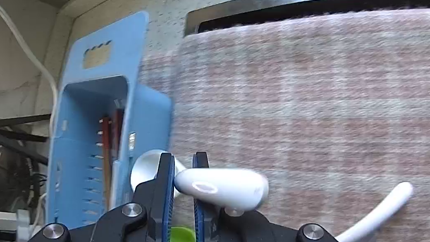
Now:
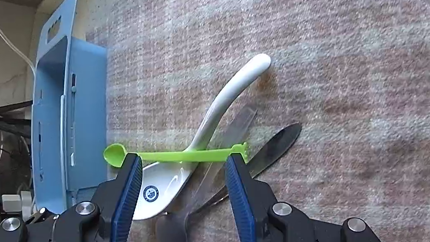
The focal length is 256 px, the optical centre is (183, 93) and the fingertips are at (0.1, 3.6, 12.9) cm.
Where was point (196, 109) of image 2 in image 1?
[310, 218]
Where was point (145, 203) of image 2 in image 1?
out of view
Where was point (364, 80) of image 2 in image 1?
out of view
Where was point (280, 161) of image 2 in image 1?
out of view
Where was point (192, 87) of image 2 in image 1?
[312, 195]
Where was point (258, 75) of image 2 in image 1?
[400, 205]
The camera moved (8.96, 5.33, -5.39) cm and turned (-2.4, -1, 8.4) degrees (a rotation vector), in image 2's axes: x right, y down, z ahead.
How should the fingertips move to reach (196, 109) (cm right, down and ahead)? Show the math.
Match in image 1: (310, 218)
Lens distortion: too large to triangulate
Depth ≈ 19.6 cm
Right of the camera = (x − centre x) × depth / focal length = (196 − 183) × 19.6 / 256 = 1.0 cm
Down from the camera = (y − centre y) × depth / focal length = (109 − 93) × 19.6 / 256 = 1.2 cm
From the fingertips = (right, down, depth) − fingertips = (1.0, 1.2, 19.6) − (0.1, 3.6, 12.9) = (0.9, -2.4, 6.7) cm
Would the fingertips close on that exact spot? no
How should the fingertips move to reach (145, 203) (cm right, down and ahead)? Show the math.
Match in image 1: out of view, so can't triangulate
Depth ≈ 20.3 cm
Right of the camera ≈ -3.2 cm
Down from the camera ≈ 9.4 cm
From the fingertips = (right, down, depth) − fingertips = (-3.2, 9.4, 20.3) − (0.1, 3.6, 12.9) = (-3.3, 5.8, 7.4) cm
Would the fingertips close on that exact spot? no
